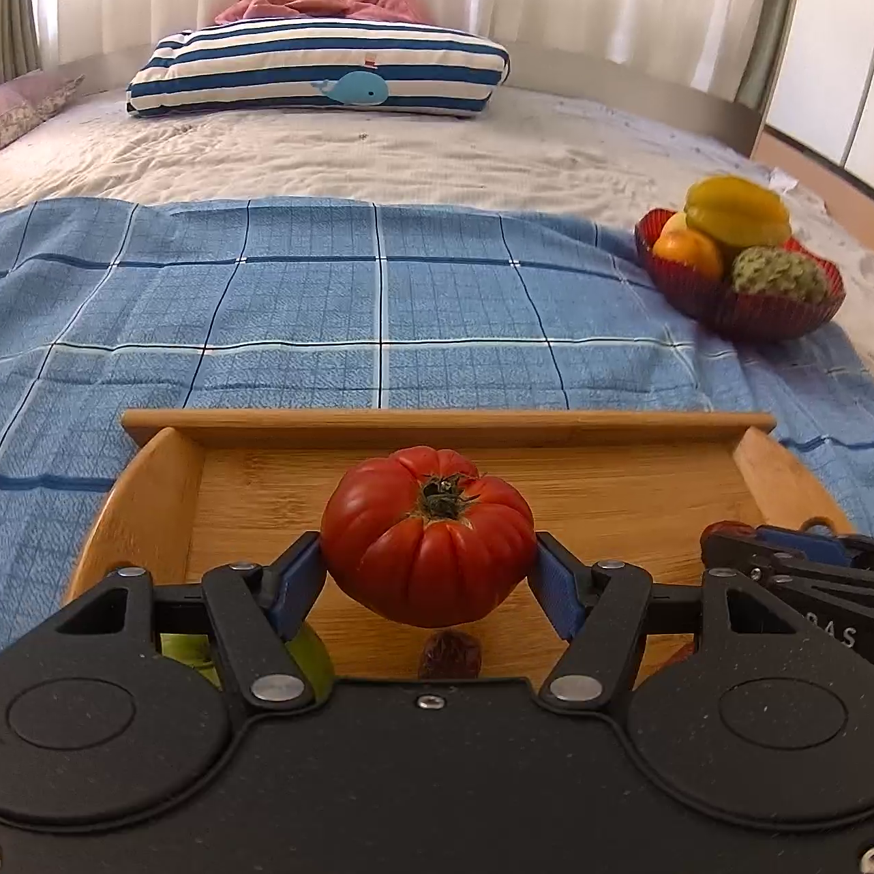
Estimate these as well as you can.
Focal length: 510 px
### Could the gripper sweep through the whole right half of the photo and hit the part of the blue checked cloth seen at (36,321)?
no

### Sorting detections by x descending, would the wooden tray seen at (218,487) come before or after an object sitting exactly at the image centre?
after

